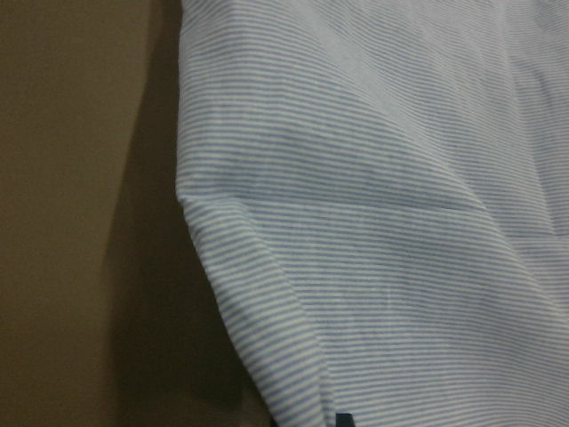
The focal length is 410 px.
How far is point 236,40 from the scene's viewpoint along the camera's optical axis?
0.171m

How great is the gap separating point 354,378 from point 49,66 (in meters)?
0.181

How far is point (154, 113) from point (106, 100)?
0.019 metres

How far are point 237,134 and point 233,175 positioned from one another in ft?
0.053

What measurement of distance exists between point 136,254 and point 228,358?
0.056 metres

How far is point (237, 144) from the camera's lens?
164mm

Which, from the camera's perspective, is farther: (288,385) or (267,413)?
(267,413)

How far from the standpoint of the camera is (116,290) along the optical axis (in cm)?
15.5

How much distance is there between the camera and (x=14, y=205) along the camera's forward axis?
0.145 meters

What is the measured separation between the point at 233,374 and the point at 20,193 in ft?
0.345

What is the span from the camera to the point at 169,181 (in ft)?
0.564

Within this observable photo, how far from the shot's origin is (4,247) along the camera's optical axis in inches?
5.56

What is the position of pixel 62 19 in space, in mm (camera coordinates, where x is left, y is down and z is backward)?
(89, -79, -165)

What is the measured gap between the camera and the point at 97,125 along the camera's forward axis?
0.163 metres

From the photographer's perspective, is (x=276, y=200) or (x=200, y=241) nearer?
(x=200, y=241)

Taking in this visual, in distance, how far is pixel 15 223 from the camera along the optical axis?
0.144m

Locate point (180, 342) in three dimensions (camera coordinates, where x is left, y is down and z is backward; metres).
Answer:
(0.041, 0.050, -0.162)

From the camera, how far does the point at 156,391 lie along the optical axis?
15.4cm

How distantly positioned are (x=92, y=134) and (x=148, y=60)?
42mm

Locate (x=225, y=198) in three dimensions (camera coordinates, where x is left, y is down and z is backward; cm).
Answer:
(2.4, -0.7, -16.6)

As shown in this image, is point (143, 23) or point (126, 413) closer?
point (126, 413)
